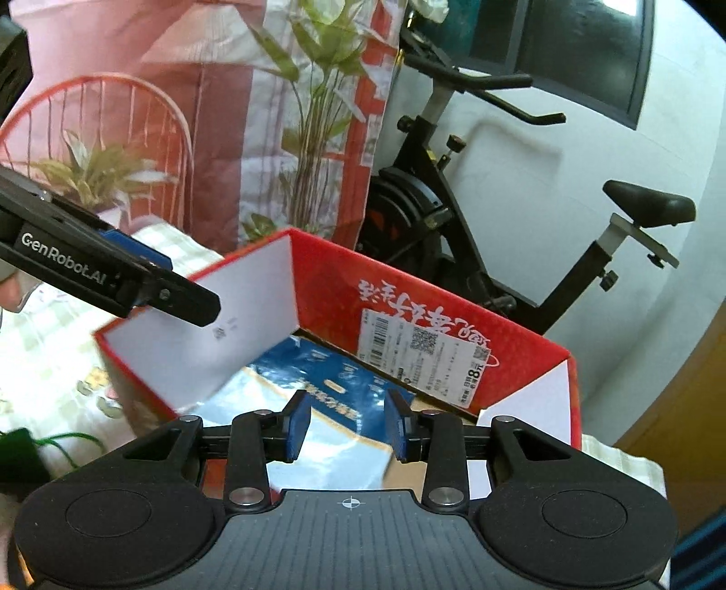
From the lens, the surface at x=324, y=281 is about 347 mm away.
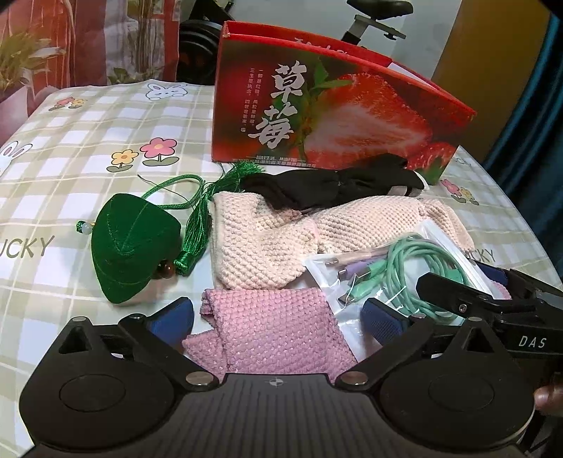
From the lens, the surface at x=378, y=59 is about 369 mm away.
